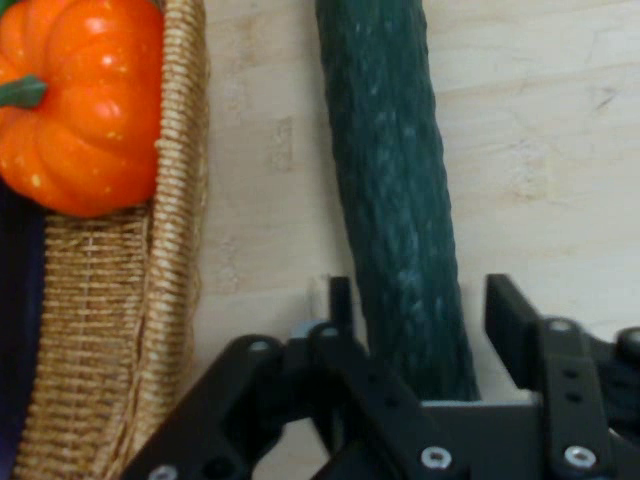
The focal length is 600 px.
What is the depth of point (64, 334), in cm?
25.4
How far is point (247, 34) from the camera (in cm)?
26.2
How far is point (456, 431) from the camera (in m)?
0.110
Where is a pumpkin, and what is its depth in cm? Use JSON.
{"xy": [86, 111], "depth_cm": 19.8}
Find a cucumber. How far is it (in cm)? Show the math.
Position in the image: (390, 199)
Endpoints: (343, 208), (448, 193)
Size in pixels = √((448 − 343)² + (208 − 193)²) = 106 px
Actual size ≈ 3.5 cm
Depth = focal length × actual size / size in pixels = 600 × 3.5 / 106 = 19.8 cm
